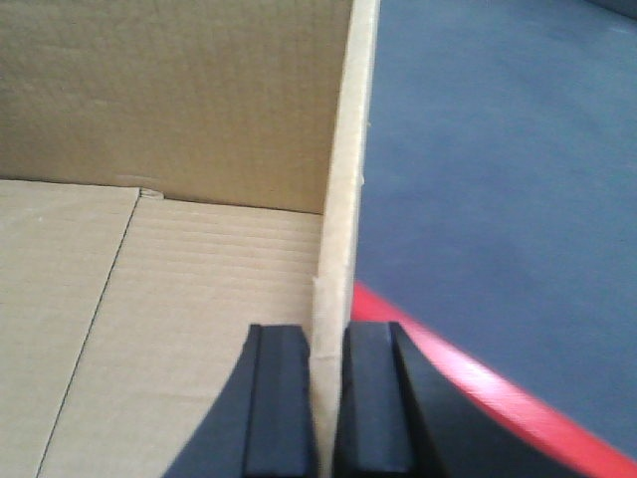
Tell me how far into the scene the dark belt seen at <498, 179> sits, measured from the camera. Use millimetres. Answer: Around 649 millimeters.
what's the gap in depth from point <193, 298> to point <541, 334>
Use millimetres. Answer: Around 182 millimeters.
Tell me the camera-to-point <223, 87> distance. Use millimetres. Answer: Around 258 millimeters.
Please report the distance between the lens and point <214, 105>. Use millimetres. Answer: Around 271 millimeters.
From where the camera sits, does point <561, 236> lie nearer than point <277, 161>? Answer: No.
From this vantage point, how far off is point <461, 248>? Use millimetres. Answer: Around 561 millimeters.
